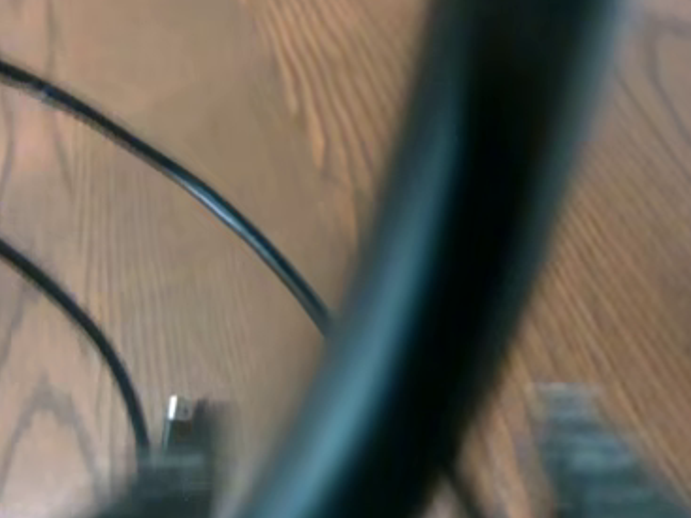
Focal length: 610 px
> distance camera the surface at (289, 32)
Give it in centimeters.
51.6 cm.
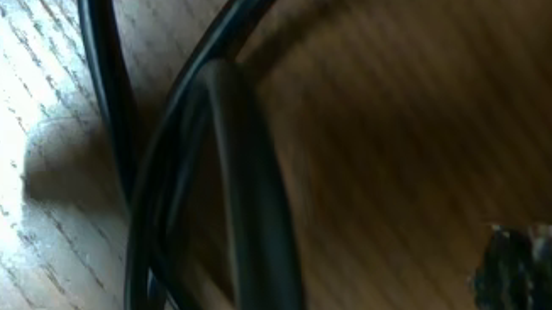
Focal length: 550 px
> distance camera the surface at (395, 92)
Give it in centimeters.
10.7 cm.
